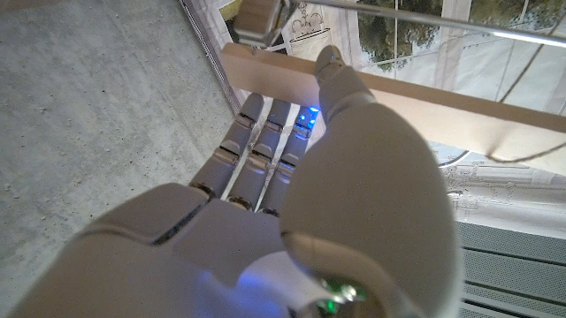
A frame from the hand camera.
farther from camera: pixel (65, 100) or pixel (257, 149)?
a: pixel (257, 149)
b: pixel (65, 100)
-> b
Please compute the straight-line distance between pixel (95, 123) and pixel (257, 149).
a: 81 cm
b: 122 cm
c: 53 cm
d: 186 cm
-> c
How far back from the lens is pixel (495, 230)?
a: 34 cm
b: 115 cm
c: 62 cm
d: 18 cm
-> b
